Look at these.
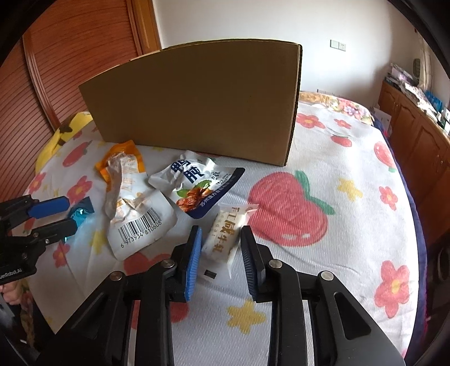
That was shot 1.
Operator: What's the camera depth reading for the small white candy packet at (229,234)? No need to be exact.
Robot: 0.12m
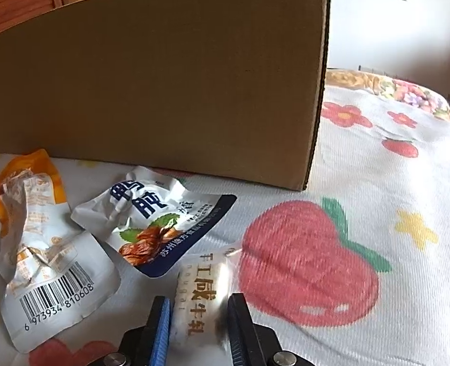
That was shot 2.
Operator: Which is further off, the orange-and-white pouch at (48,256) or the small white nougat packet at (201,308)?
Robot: the orange-and-white pouch
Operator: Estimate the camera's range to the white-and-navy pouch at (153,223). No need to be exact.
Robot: 0.14m
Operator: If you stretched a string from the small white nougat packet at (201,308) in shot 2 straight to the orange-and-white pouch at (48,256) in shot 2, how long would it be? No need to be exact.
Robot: 0.09m
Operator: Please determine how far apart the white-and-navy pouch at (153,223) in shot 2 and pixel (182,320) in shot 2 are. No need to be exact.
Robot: 0.05m
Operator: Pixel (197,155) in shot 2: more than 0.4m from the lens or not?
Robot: no
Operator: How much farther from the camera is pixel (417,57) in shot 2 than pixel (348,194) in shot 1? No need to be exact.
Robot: 1.34m
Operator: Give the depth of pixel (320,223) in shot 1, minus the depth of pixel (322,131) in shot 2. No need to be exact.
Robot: -0.11m
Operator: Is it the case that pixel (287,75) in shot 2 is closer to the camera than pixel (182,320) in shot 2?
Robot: no
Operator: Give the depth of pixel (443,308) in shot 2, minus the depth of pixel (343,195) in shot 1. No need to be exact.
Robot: -0.03m
